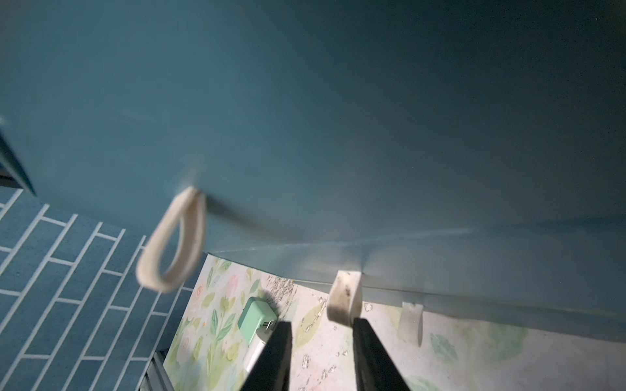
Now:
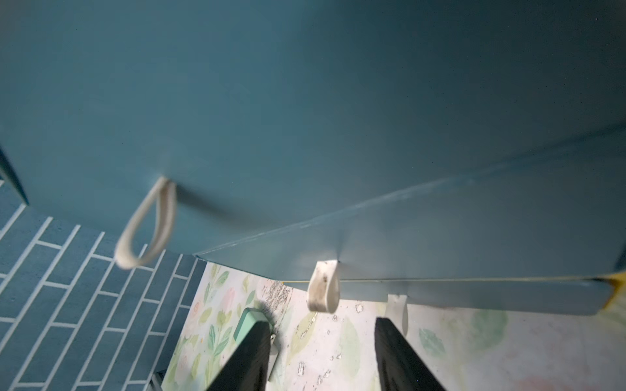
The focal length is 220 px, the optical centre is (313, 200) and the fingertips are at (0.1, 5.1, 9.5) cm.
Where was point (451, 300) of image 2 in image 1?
[468, 313]
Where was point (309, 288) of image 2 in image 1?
[329, 295]
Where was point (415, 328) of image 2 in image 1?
[427, 333]
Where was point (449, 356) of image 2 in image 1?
[461, 364]
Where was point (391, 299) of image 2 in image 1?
[406, 306]
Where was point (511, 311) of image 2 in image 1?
[533, 329]
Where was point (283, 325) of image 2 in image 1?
[288, 316]
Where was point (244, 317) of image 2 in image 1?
[249, 306]
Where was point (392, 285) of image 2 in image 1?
[407, 294]
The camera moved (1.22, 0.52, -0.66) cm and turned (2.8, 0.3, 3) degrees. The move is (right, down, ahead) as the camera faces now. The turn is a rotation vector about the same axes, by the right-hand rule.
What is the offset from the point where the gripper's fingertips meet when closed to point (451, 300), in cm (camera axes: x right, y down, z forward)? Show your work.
Same point in image 1: (468, 313)
Lens distortion: small
With the camera's turn undone = (468, 313) rotated by (-2.8, -0.3, -3) degrees = (476, 318)
Disparity in x = 476 − 451 = 25 px
Pixels from centre = 476 − 313 = 163 px
Depth = (focal length × move right − pixels from centre × move ahead) / disparity = (220 × 1.22 − 163 × (-0.66)) / 25 = (268.4 − (-107.58)) / 25 = 375.98 / 25 = 15.0 cm
Right of the camera ≈ 9.4 cm
Down from the camera ≈ 6.4 cm
Offset = (right, down, depth) − fingertips = (9.4, 6.4, 15.0) − (0.1, 5.1, 9.5) = (9.3, 1.3, 5.5) cm
If I closed now, would that point be between the fingertips? no
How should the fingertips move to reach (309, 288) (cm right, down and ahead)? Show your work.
Same point in image 1: (329, 295)
Lens distortion: small
With the camera's turn undone = (329, 295) rotated by (-2.8, -0.3, -3) degrees = (334, 307)
Disparity in x = 334 − 309 = 25 px
Pixels from centre = 334 − 313 = 21 px
Depth = (focal length × move right − pixels from centre × move ahead) / disparity = (220 × 1.22 − 21 × (-0.66)) / 25 = (268.4 − (-13.86)) / 25 = 282.26 / 25 = 11.3 cm
Right of the camera ≈ -0.2 cm
Down from the camera ≈ 4.2 cm
Offset = (right, down, depth) − fingertips = (-0.2, 4.2, 11.3) − (0.1, 5.1, 9.5) = (-0.3, -0.9, 1.8) cm
If I closed now, would that point be between the fingertips? no
